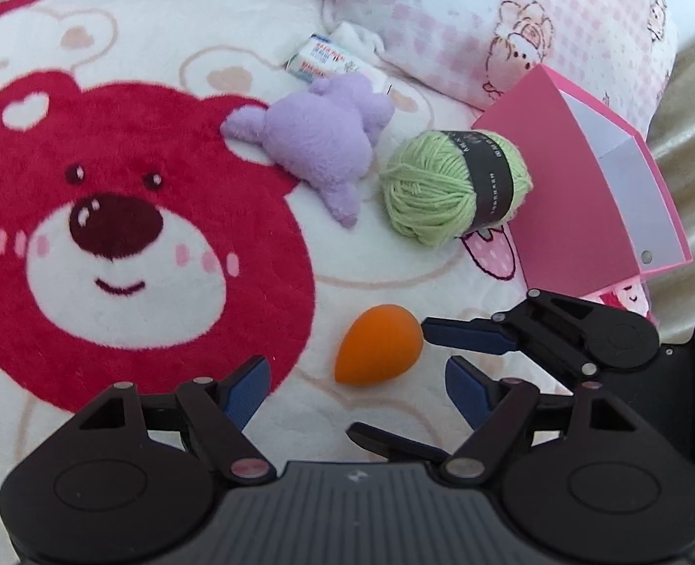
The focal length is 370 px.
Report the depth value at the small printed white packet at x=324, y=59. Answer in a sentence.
From where the picture was taken, the small printed white packet at x=324, y=59 is about 252 mm away.
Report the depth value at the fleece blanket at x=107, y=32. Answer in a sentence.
From where the picture was taken, the fleece blanket at x=107, y=32 is about 189 mm away.
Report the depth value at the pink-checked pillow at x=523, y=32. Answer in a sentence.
From where the picture was taken, the pink-checked pillow at x=523, y=32 is about 301 mm away.
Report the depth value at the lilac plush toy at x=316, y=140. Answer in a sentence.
From where the picture was taken, the lilac plush toy at x=316, y=140 is about 214 mm away.
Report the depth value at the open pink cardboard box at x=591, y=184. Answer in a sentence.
From where the picture was taken, the open pink cardboard box at x=591, y=184 is about 229 mm away.
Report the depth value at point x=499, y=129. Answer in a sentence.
From where the picture was taken, point x=499, y=129 is about 307 mm away.
